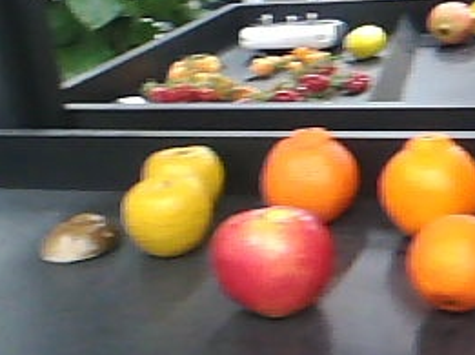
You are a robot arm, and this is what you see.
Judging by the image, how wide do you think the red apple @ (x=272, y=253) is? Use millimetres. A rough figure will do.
About 98mm across.

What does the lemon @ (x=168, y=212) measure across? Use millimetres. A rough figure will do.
84mm, roughly.

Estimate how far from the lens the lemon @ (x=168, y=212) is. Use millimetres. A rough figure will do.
The depth is 848mm.

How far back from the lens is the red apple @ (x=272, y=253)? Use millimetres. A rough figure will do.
Roughly 704mm from the viewpoint.

